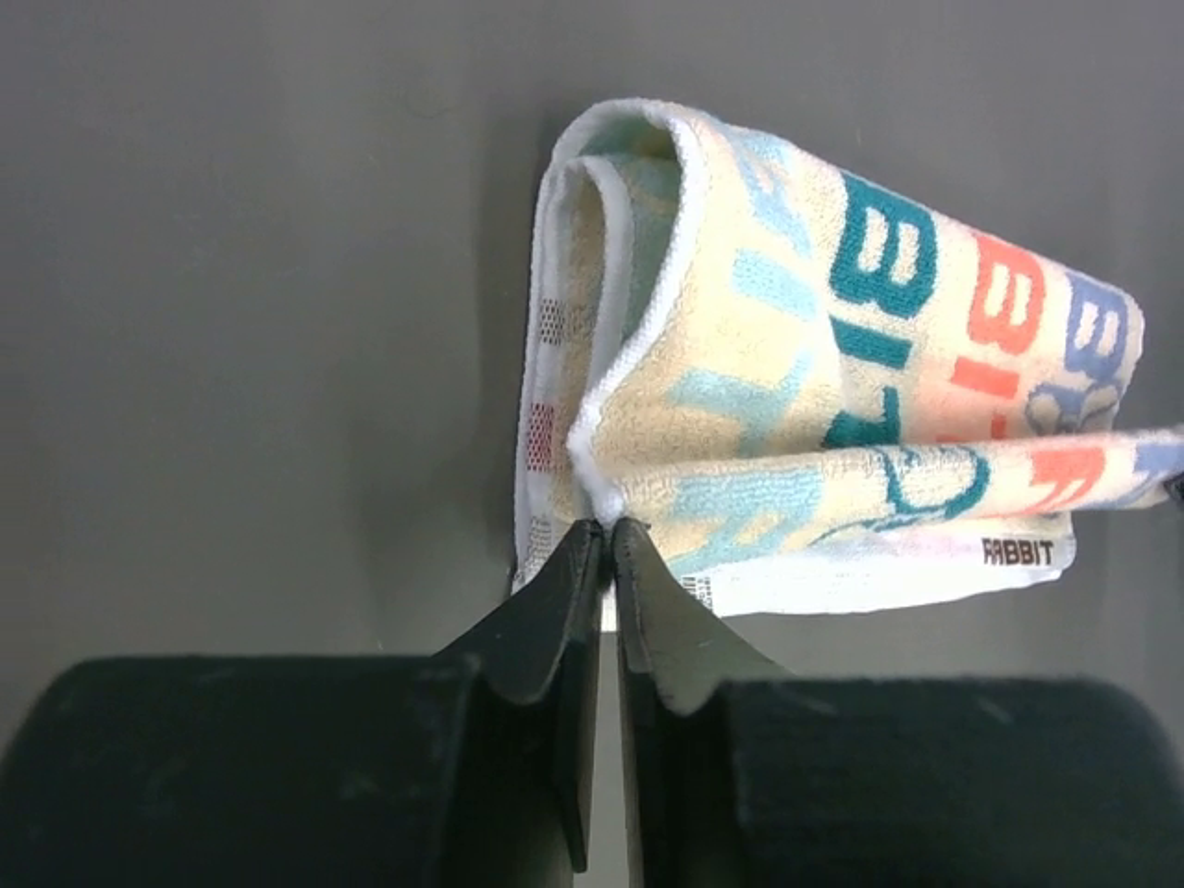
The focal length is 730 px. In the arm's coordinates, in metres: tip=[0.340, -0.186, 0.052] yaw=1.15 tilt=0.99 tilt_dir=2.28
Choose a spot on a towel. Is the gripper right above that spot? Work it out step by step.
Towel: at (848, 398)
Going straight down, the gripper lands at: (534, 522)
Offset right in the picture: about 0.090 m
Offset up in the picture: about 0.031 m
Picture right, in the arm's axes = (cos(yaw), sin(yaw)) = (cos(1.15), sin(1.15)) = (0.408, 0.913)
Picture up, in the arm's axes = (-sin(yaw), cos(yaw)) = (-0.913, 0.408)
Move = offset right * picture right + offset up * picture up = 0.090 * (0.408, 0.913) + 0.031 * (-0.913, 0.408) = (0.008, 0.095) m
New position = tip + move = (0.340, -0.186) + (0.008, 0.095) = (0.348, -0.091) m
Distance to move = sqrt(0.008^2 + 0.095^2) = 0.095 m
Lined up (within 0.02 m)? 0.095 >= 0.02, so no
